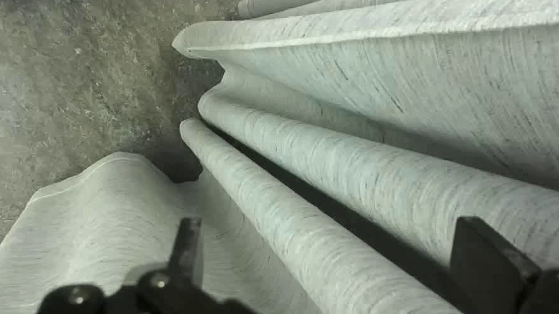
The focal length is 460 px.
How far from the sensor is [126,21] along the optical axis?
1.247m

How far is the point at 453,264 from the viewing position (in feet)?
0.544

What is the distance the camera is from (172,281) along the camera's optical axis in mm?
113

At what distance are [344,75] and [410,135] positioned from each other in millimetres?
75

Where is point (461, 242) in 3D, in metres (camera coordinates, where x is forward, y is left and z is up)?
(0.160, -0.060, -0.029)

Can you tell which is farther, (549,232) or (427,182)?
(427,182)

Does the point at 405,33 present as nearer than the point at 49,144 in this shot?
Yes

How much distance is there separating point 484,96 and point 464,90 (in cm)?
1.2

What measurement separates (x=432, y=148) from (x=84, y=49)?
3.693 ft

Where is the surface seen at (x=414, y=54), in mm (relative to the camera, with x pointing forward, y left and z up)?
(279, -77, 59)

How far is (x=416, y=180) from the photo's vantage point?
27.9cm

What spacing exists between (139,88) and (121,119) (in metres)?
0.103

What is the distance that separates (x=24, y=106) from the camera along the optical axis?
120.7 cm

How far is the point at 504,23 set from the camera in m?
0.214

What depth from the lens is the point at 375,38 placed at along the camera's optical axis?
30.4cm

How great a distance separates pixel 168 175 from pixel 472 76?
1.187 metres

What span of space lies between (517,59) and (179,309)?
0.188 metres

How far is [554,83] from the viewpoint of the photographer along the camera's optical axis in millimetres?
206

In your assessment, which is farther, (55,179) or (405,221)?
(55,179)

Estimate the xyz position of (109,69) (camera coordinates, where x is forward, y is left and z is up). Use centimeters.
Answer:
(125.6, 47.0, 24.2)

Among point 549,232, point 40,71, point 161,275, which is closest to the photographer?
point 161,275

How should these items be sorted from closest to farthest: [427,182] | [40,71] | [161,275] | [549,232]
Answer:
[161,275] → [549,232] → [427,182] → [40,71]

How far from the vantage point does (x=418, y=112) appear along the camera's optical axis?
12.14 inches
